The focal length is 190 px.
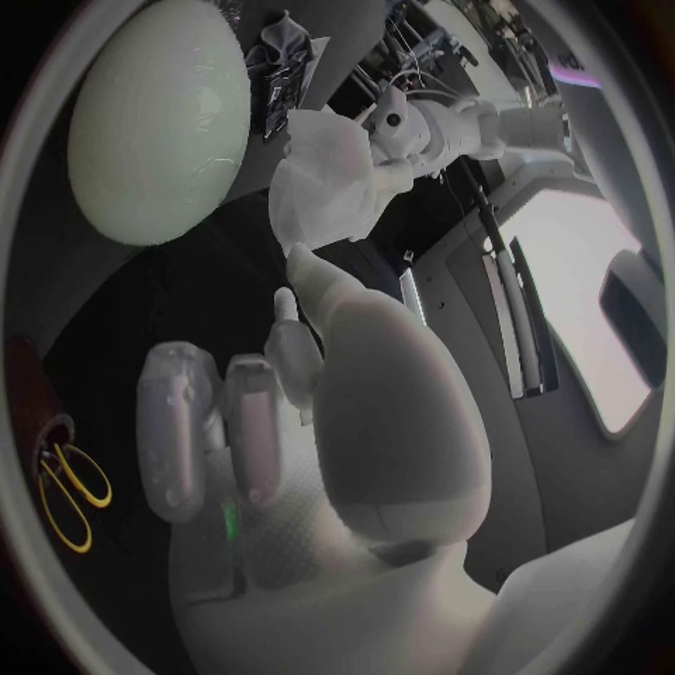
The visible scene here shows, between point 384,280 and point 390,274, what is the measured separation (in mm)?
411

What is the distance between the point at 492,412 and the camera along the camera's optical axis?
1.08m

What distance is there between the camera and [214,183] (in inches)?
4.16

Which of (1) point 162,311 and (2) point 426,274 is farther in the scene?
(2) point 426,274

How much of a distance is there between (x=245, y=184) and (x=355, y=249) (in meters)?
1.63

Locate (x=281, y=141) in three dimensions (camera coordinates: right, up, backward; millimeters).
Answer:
(-141, 440, -410)

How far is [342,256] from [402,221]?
5.803ft

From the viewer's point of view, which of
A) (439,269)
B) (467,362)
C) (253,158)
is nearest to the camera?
(253,158)

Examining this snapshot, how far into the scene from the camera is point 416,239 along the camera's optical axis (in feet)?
9.19

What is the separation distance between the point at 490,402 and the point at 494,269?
3.681 feet

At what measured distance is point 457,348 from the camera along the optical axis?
5.304ft

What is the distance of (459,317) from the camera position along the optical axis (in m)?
1.77

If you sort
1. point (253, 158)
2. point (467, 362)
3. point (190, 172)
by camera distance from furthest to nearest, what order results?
point (467, 362) → point (253, 158) → point (190, 172)

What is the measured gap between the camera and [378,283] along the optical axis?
81.48 inches

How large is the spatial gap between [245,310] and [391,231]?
8.985 ft

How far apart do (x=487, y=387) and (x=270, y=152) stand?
1789 mm

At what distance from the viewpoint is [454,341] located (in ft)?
5.52

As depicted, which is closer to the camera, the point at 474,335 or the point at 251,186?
the point at 251,186

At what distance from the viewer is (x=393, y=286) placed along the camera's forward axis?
2.49m

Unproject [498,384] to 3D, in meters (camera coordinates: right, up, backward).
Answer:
(1.311, -0.298, -1.136)

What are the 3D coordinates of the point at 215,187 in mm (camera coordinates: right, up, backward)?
(-89, 92, -111)

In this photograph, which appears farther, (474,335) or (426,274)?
(426,274)

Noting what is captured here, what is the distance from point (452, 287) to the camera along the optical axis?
6.741 ft
